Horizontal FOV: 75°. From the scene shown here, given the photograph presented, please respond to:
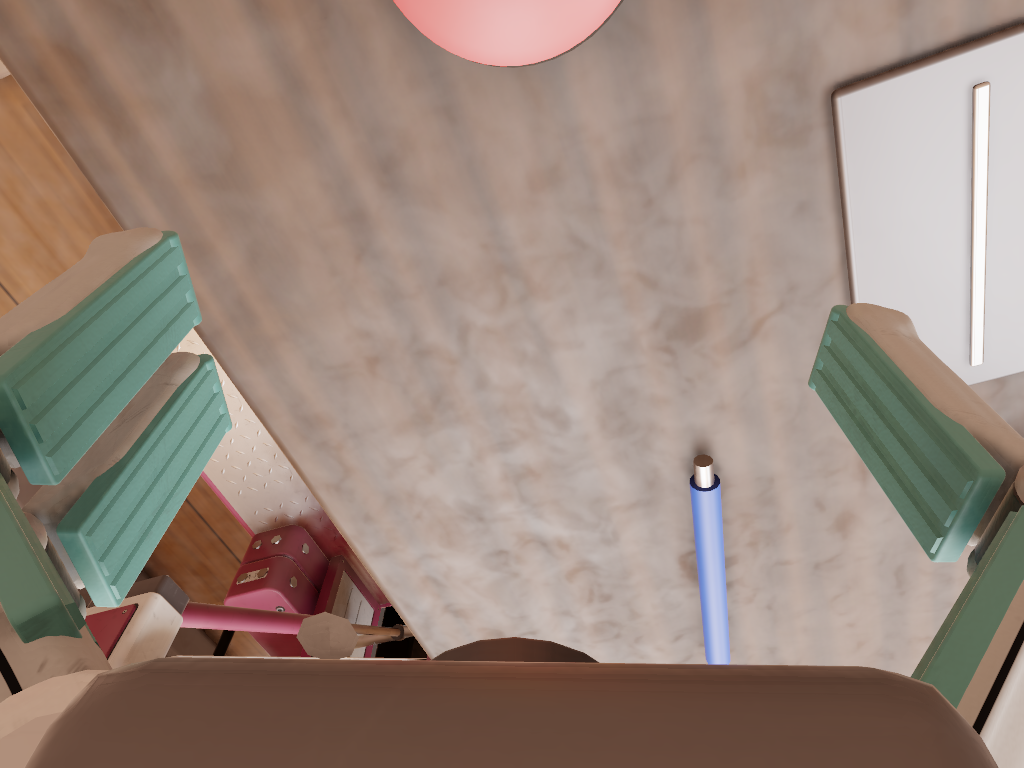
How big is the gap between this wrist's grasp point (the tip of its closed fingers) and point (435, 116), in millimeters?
272

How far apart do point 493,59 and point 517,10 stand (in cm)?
2.1

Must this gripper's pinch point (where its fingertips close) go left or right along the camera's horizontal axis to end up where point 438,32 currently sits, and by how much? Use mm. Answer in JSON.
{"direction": "left", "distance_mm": 30}

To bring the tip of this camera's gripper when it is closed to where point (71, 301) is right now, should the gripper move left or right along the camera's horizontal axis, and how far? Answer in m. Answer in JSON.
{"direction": "left", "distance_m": 0.063}

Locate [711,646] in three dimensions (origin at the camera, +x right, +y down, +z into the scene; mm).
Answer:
(175, 231, 587)

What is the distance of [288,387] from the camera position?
18.33 inches

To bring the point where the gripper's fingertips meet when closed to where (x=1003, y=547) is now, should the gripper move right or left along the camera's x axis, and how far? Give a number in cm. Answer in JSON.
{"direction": "right", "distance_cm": 5.7}

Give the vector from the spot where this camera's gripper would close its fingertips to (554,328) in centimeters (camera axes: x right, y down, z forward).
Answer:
(2.7, -2.7, 30.3)

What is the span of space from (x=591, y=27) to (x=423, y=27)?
0.219 feet

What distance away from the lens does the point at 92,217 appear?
3.984ft

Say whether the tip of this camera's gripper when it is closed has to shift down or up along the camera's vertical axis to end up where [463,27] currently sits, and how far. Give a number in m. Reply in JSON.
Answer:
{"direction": "up", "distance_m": 0.131}

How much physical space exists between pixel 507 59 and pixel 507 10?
19 mm

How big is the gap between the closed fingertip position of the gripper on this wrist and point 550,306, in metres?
0.298

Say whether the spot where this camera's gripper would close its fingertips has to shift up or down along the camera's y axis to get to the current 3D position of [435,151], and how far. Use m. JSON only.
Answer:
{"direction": "up", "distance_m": 0.121}

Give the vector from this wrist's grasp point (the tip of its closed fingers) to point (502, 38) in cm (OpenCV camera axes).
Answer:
(-0.4, -12.8, 13.2)

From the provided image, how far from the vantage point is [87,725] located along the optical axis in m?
0.021

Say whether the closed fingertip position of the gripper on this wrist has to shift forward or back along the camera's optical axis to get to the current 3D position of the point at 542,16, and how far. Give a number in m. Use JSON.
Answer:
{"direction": "forward", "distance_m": 0.127}

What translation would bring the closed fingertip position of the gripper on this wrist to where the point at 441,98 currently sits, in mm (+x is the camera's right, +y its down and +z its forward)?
(-38, -144, 226)

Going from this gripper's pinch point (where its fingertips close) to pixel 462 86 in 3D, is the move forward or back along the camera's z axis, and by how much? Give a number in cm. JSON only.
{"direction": "forward", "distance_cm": 22.2}

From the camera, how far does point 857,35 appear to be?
338 mm
